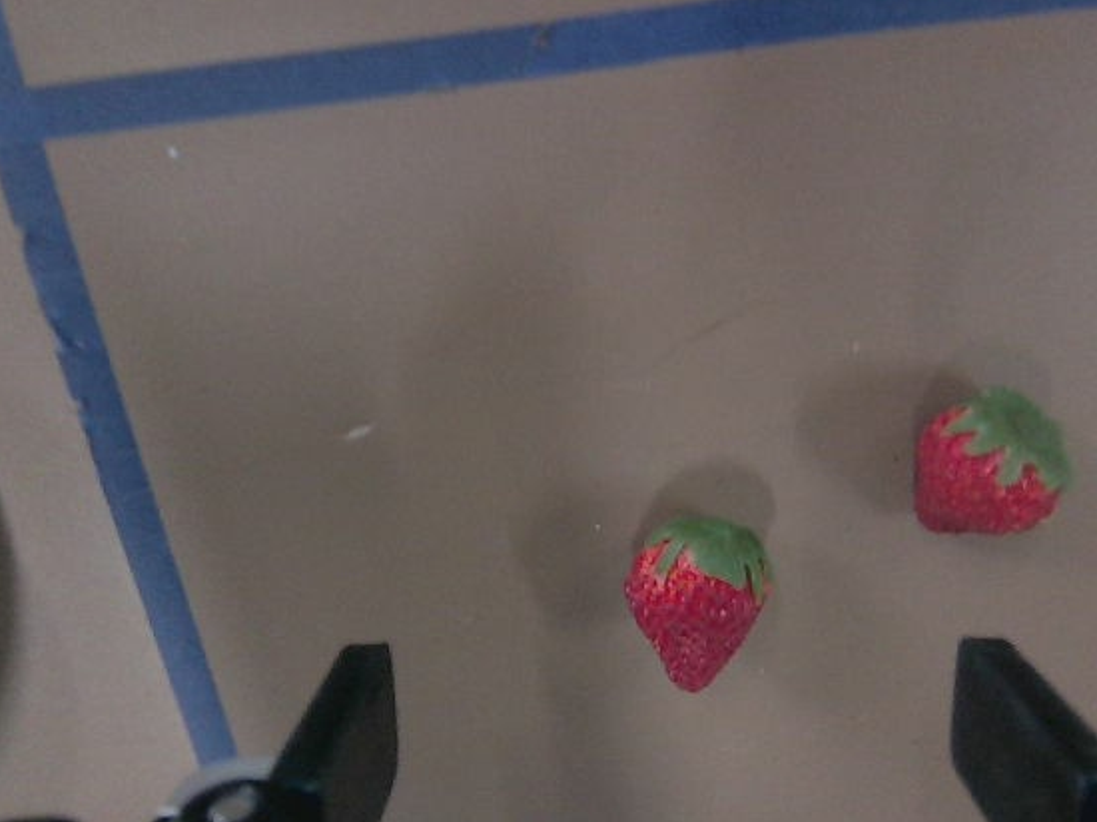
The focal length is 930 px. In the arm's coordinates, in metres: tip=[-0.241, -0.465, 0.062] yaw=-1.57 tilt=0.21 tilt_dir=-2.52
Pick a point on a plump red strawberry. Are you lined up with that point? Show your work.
Plump red strawberry: at (697, 585)
Where the gripper would land: (625, 508)
Offset right in the image ≈ 0.012 m
Offset up in the image ≈ -0.006 m
Image right, in the arm's axes = (cos(yaw), sin(yaw)) = (cos(-1.57), sin(-1.57)) = (0.001, -1.000)
Image up, in the arm's axes = (-sin(yaw), cos(yaw)) = (1.000, 0.001)
Move = offset right × image right + offset up × image up = 0.012 × (0.001, -1.000) + (-0.006) × (1.000, 0.001) = (-0.006, -0.012) m
New position = tip + move = (-0.241, -0.465) + (-0.006, -0.012) = (-0.247, -0.477) m
Distance to move = √((-0.006)² + (-0.012)²) = 0.013 m
Lined up (within 0.02 m)? 0.013 < 0.02, so yes
